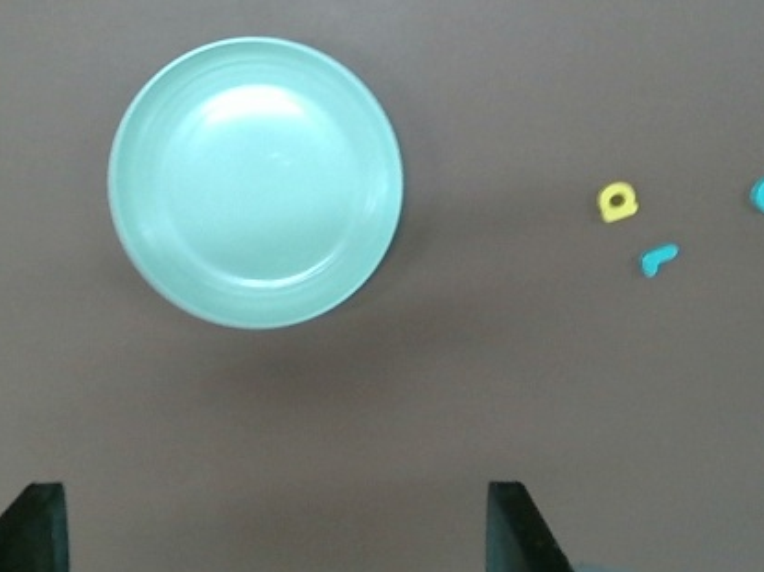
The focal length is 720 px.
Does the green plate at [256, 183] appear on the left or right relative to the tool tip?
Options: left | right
left
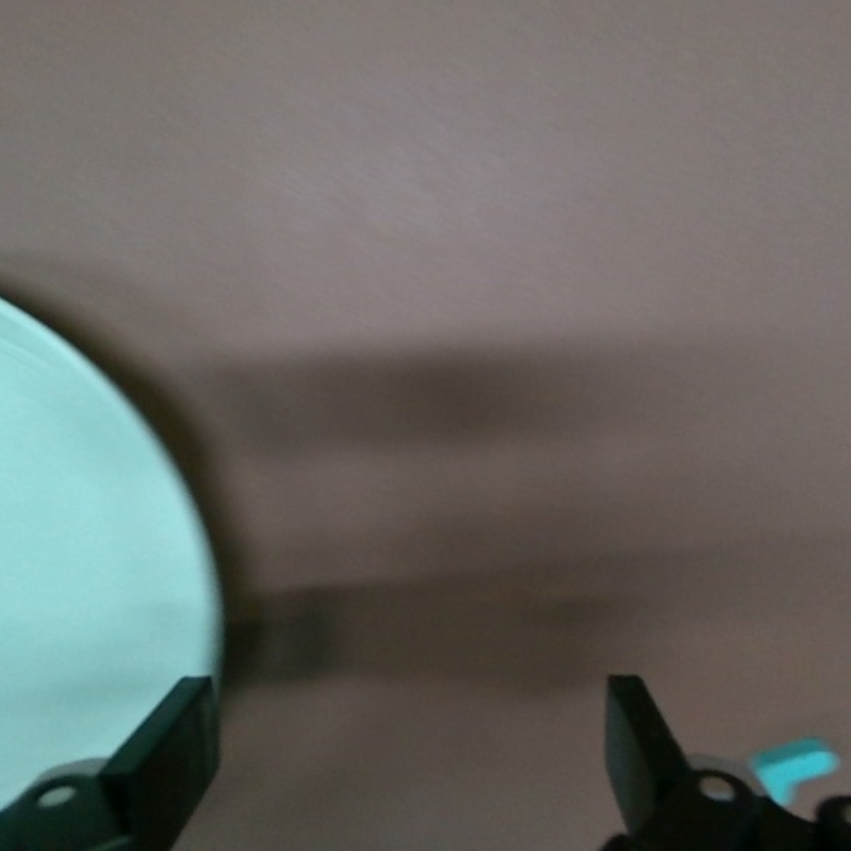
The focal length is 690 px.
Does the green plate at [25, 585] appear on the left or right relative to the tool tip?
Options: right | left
left
